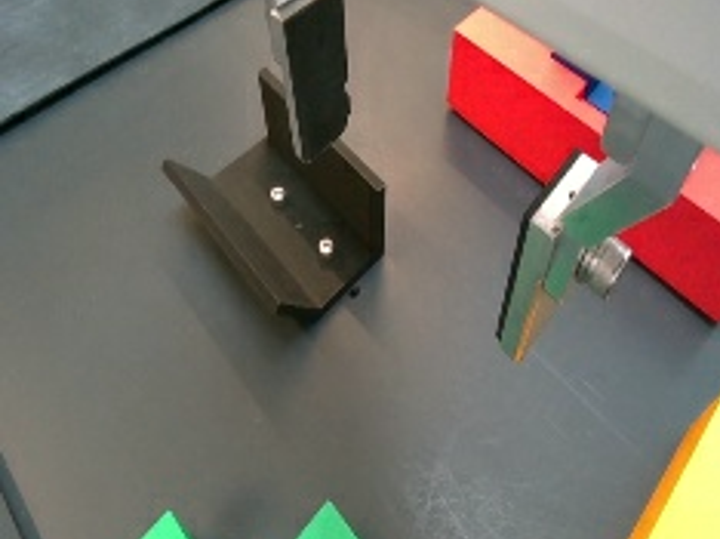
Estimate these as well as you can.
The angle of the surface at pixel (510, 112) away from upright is 2°.
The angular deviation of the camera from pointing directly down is 40°.
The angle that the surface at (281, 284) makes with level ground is 51°.
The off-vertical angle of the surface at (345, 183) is 2°.
